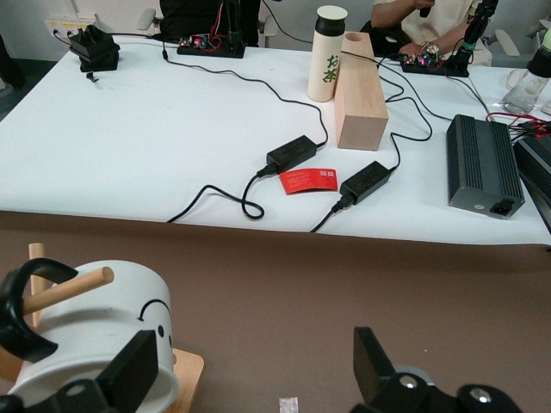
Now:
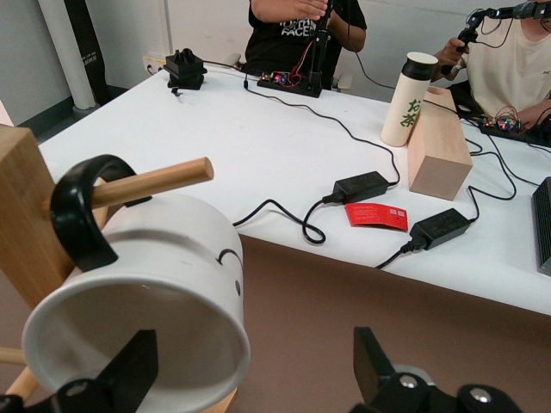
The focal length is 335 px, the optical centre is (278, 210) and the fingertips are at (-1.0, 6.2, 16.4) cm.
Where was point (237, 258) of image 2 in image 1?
[160, 304]
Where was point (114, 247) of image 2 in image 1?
[53, 336]
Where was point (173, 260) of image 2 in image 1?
[101, 335]
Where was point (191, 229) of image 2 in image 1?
[113, 298]
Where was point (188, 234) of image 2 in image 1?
[111, 305]
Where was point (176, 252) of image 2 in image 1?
[103, 326]
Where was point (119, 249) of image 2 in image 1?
[57, 337]
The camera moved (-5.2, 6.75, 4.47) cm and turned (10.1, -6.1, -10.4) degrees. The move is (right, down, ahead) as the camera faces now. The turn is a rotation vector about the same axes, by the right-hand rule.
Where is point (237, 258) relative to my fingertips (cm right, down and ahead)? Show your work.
Same point in image 1: (160, 304)
Lens distortion: small
With the camera's turn undone = (160, 304) rotated by (-10.1, 6.1, 10.4) degrees = (172, 346)
Disparity in y = 346 − 258 = 88 px
Pixels from centre = 346 − 210 = 136 px
Depth = (focal length × move down − pixels from centre × move ahead) / disparity = (335 × 6.75 − 136 × 4.47) / 88 = (2261.25 − 607.92) / 88 = 1653.33 / 88 = 18.8 cm
Right of the camera = (x − centre x) × depth / focal length = (237 − 278) × 18.8 / 335 = -2.3 cm
Down from the camera = (y − centre y) × depth / focal length = (258 − 210) × 18.8 / 335 = 2.7 cm
Offset = (right, down, depth) − fingertips = (-2.3, 2.7, 18.8) − (-1.0, 6.2, 16.4) = (-1.3, -3.5, 2.4) cm
Would the fingertips close on that exact spot? no
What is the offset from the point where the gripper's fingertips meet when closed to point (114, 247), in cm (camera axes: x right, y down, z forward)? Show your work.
Same point in image 1: (53, 336)
Lens distortion: small
With the camera's turn undone = (53, 336) rotated by (-10.1, 6.1, 10.4) degrees = (64, 356)
Disparity in y = 356 − 247 = 109 px
Pixels from centre = 356 − 210 = 146 px
Depth = (focal length × move down − pixels from centre × move ahead) / disparity = (335 × 6.75 − 146 × 4.47) / 109 = (2261.25 − 652.62) / 109 = 1608.63 / 109 = 14.8 cm
Right of the camera = (x − centre x) × depth / focal length = (114 − 278) × 14.8 / 335 = -7.2 cm
Down from the camera = (y − centre y) × depth / focal length = (247 − 210) × 14.8 / 335 = 1.6 cm
Offset = (right, down, depth) − fingertips = (-7.2, 1.6, 14.8) − (-1.0, 6.2, 16.4) = (-6.2, -4.6, -1.6) cm
Would the fingertips close on that exact spot? no
